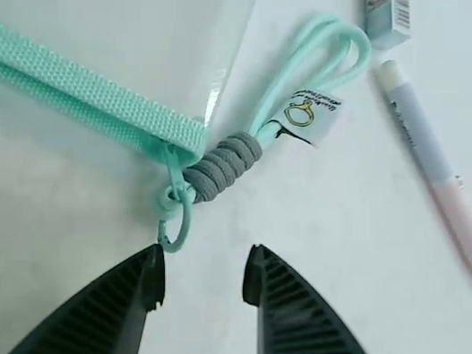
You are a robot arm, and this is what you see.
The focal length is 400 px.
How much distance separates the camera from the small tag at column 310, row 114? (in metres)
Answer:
0.19
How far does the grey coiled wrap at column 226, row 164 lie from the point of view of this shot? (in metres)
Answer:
0.17
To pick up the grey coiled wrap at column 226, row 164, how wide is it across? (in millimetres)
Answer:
16
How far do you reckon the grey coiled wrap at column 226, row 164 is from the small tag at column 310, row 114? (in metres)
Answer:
0.05
